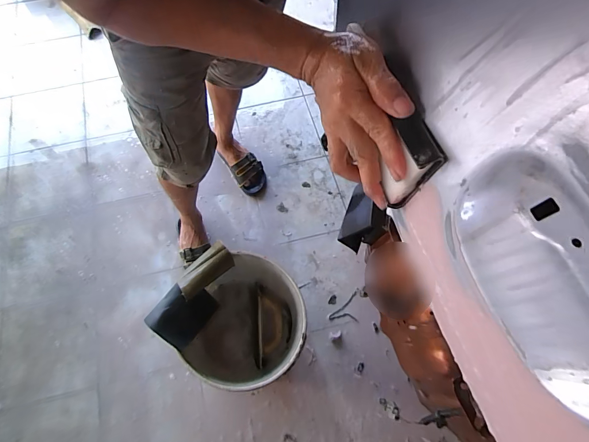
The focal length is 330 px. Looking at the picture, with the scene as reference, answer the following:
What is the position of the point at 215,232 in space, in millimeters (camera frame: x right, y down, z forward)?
(-276, 39, 1114)

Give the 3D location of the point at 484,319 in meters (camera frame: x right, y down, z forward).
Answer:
(0.148, 0.078, 0.281)

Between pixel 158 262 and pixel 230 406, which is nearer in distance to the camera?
pixel 230 406

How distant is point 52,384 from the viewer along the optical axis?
89.9cm

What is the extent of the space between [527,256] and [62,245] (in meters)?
1.26

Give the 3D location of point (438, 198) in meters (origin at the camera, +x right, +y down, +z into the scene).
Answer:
(0.122, -0.020, 0.301)

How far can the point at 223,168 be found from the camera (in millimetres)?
1197

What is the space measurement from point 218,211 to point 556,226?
1015 mm

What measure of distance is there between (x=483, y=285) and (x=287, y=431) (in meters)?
0.86

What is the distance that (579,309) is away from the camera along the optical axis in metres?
0.23

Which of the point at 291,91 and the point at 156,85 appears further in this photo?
the point at 291,91

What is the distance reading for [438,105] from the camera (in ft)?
0.94

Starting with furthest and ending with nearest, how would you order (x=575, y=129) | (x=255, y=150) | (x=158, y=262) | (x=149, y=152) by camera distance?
(x=255, y=150) → (x=158, y=262) → (x=149, y=152) → (x=575, y=129)

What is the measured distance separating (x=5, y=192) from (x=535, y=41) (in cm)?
152.9

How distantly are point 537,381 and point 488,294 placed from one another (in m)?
0.06

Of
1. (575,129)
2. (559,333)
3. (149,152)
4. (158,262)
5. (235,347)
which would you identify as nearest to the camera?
(575,129)

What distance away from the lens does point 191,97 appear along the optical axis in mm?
572

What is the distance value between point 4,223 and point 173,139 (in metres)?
0.93

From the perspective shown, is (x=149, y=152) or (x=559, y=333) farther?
(x=149, y=152)

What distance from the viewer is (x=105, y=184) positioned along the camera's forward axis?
3.782 feet

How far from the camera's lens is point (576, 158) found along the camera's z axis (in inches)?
8.24

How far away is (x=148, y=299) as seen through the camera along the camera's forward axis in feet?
3.31

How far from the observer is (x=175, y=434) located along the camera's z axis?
35.22 inches
